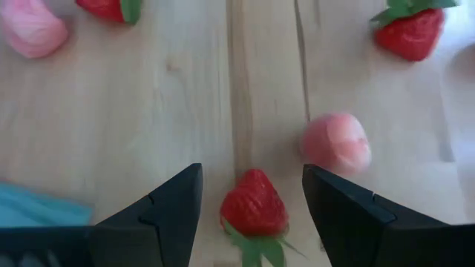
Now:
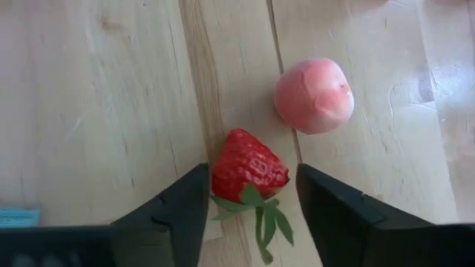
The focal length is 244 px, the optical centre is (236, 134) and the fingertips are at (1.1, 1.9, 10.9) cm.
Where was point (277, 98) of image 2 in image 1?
[301, 141]
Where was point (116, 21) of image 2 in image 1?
[178, 66]
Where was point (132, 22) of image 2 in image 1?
[189, 68]
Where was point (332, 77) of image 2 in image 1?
[352, 130]
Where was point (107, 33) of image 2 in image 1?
[169, 74]
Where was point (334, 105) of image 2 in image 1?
[351, 154]
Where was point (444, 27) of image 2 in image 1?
[465, 98]
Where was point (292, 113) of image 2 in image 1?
[312, 154]
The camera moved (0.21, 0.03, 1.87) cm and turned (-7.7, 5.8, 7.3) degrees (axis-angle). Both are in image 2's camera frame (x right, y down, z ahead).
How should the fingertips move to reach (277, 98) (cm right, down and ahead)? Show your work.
Same point in image 1: (301, 141)
Lens distortion: small
With the camera's turn undone = (301, 141) rotated by (7.7, -5.8, -7.3) degrees = (274, 102)
Disparity in y = 102 − 98 = 4 px, too small to triangulate
Depth ≈ 10.8 cm
Right of the camera = (x − centre x) × depth ÷ focal length = (277 − 236) × 10.8 ÷ 244 = 1.8 cm
Down from the camera = (y − centre y) × depth ÷ focal length = (98 − 134) × 10.8 ÷ 244 = -1.6 cm
Offset = (right, down, depth) − fingertips = (1.8, -1.6, 10.8) − (1.1, 1.9, 10.9) = (0.7, -3.5, -0.1) cm
Would the fingertips close on that exact spot? no
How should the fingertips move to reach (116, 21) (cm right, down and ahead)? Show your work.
Same point in image 1: (178, 66)
Lens distortion: small
With the camera's turn undone = (178, 66) rotated by (7.7, -5.8, -7.3) degrees = (137, 37)
Disparity in x = 137 − 116 = 21 px
Pixels from centre = 137 − 236 = -99 px
Depth = (focal length × move right − pixels from centre × move ahead) ÷ disparity = (244 × 0.21 − (-99) × 1.87) ÷ 21 = (51.24 − (-185.13)) ÷ 21 = 236.37 ÷ 21 = 11.3 cm
Right of the camera = (x − centre x) × depth ÷ focal length = (116 − 236) × 11.3 ÷ 244 = -5.6 cm
Down from the camera = (y − centre y) × depth ÷ focal length = (21 − 134) × 11.3 ÷ 244 = -5.2 cm
Offset = (right, down, depth) − fingertips = (-5.6, -5.2, 11.3) − (1.1, 1.9, 10.9) = (-6.7, -7.1, 0.4) cm
Would the fingertips close on that exact spot? no
